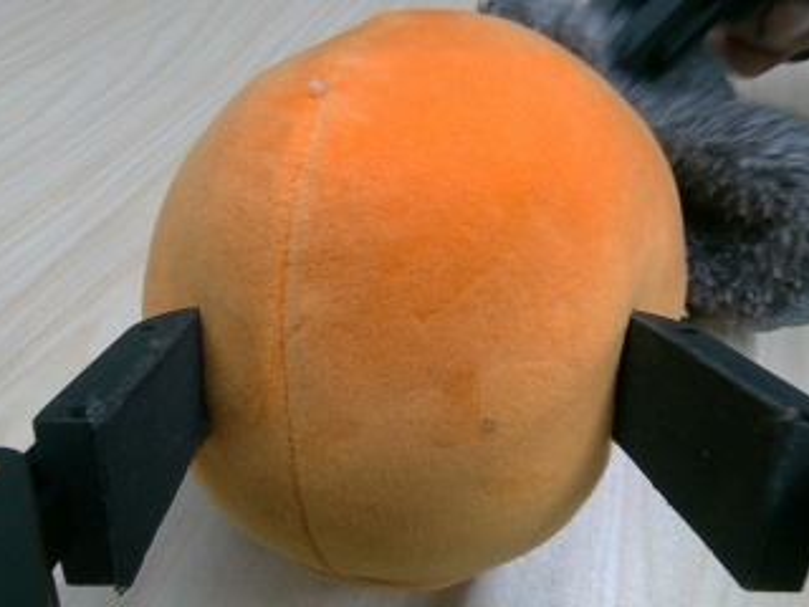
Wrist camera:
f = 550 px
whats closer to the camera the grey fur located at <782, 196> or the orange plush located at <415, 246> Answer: the orange plush
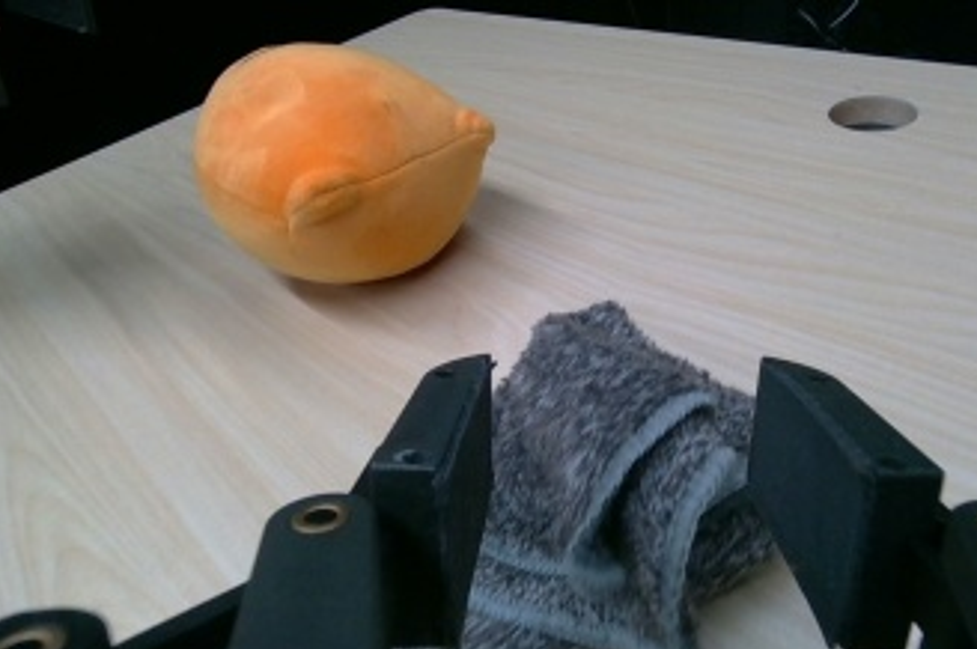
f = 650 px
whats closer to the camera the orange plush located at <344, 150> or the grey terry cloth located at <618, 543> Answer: the grey terry cloth
